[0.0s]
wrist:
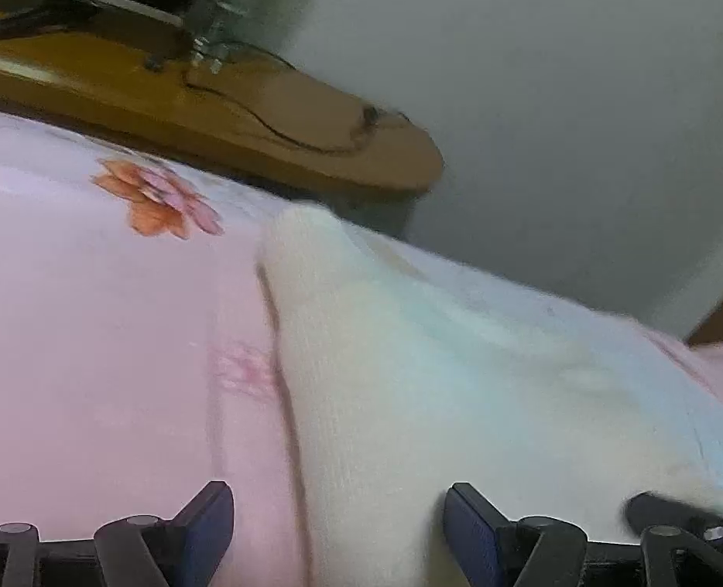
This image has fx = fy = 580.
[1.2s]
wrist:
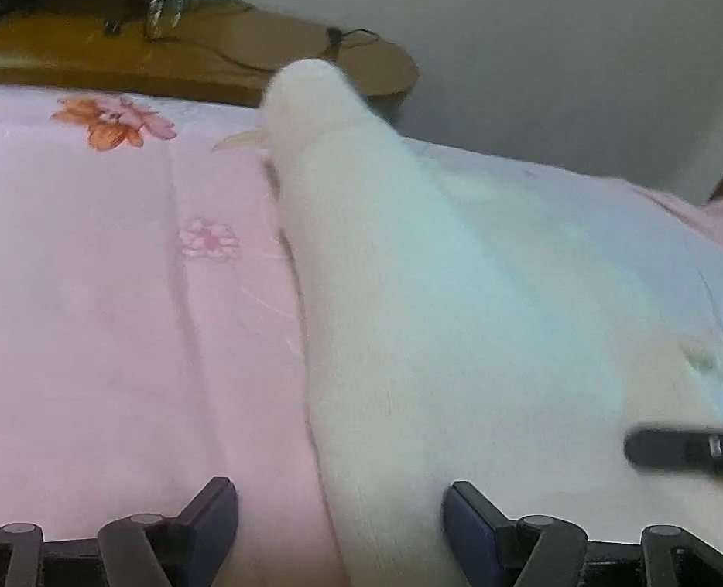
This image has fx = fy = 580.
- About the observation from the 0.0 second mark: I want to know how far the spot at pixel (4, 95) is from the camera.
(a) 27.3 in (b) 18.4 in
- b
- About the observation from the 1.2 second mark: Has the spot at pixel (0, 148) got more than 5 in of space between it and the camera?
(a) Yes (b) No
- a
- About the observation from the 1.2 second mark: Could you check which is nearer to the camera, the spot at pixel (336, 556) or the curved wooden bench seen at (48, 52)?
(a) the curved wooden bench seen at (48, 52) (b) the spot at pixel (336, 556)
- b
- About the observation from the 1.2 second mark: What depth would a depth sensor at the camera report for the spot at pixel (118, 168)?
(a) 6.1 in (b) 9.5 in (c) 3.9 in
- b
